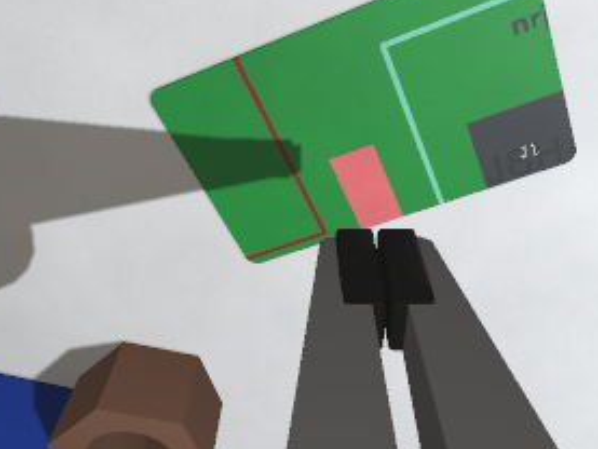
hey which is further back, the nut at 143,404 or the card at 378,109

It's the nut.

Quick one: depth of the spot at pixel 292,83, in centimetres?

Around 10.5 centimetres.

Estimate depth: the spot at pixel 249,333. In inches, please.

Maybe 6.1 inches.

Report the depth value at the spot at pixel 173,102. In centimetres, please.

I'd say 10.9 centimetres.

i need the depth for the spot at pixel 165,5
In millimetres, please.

Around 96 millimetres.

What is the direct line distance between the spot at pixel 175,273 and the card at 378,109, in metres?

Straight line: 0.072 metres.

